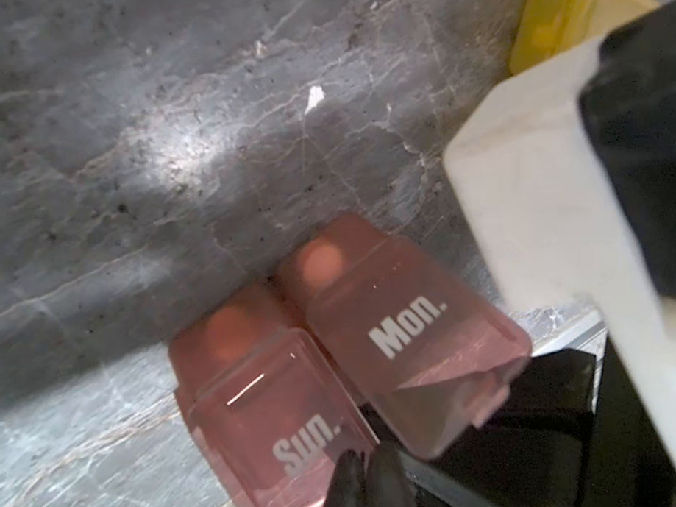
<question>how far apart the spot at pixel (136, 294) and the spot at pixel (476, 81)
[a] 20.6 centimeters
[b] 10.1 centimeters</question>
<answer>[b] 10.1 centimeters</answer>
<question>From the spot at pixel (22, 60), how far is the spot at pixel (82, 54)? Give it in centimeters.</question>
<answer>0.9 centimeters.</answer>
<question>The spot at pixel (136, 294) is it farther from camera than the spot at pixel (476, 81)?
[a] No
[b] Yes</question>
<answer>[a] No</answer>
